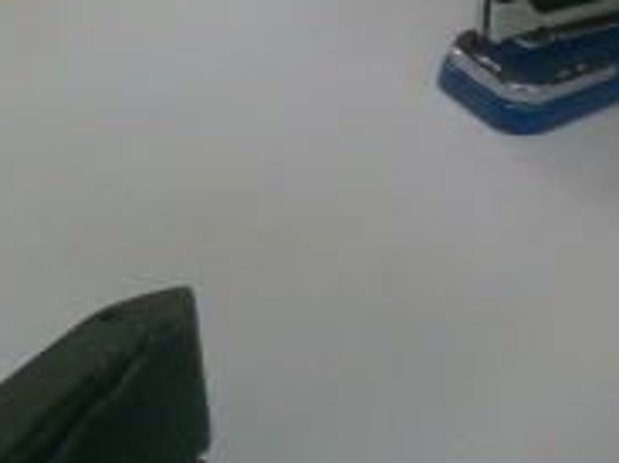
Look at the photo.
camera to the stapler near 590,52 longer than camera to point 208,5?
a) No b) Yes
a)

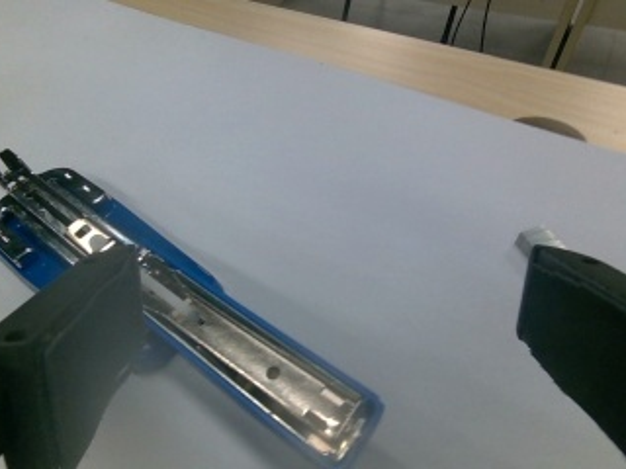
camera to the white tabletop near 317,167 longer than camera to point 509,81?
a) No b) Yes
a)

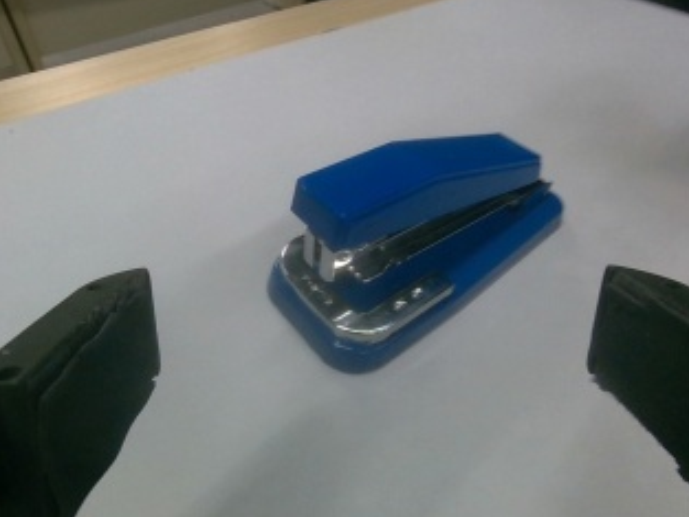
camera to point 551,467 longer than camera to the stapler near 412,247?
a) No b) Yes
a)

